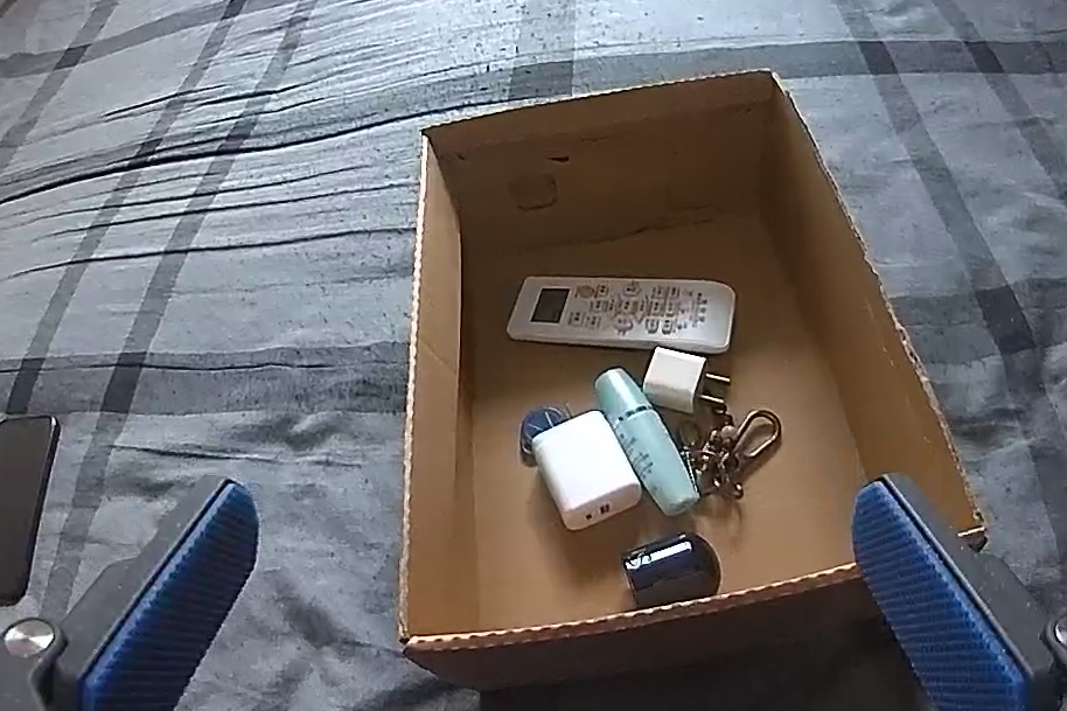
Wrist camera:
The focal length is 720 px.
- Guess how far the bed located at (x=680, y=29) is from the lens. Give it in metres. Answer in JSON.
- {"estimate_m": 0.654}
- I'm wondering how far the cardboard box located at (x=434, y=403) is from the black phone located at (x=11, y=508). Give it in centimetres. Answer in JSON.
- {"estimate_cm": 36.8}
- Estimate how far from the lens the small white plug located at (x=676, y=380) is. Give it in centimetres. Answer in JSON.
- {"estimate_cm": 38.1}
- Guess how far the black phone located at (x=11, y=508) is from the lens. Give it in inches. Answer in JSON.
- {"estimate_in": 15.7}
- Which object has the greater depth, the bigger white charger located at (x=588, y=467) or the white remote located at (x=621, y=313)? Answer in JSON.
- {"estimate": "white remote"}
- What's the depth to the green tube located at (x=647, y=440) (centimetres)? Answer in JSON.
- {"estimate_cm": 36.2}
